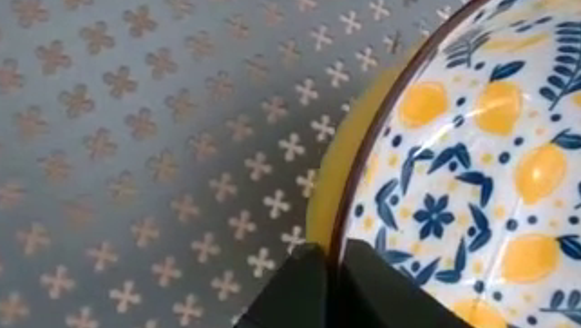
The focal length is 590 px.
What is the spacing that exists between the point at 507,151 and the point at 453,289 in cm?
3.8

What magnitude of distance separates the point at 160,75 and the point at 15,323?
0.069 metres

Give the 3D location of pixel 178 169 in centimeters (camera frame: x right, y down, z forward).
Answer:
(-2.9, 0.1, 14.9)

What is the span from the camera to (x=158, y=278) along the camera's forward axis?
0.477 ft

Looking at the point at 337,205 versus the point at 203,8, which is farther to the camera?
the point at 203,8

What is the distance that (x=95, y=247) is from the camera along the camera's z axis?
0.138m

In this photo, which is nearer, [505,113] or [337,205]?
[337,205]

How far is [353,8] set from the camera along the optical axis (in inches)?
6.94

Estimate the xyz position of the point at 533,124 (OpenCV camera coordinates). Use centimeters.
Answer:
(6.2, -1.0, 15.2)

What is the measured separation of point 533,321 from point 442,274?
0.091 ft

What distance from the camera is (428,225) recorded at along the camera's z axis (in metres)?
0.148

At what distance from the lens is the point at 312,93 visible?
0.169 meters

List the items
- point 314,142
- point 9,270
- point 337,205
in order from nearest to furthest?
1. point 337,205
2. point 9,270
3. point 314,142

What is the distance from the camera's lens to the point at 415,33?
18.6 centimetres

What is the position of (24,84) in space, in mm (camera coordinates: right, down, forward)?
(-62, -19, 133)

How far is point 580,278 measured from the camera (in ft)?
0.506

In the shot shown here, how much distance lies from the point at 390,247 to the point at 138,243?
62mm

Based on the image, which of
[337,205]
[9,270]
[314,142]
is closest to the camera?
[337,205]

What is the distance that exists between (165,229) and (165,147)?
0.068 feet

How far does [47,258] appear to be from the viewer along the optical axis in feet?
0.438

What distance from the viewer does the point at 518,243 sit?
0.516ft

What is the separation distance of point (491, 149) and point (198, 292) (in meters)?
0.084
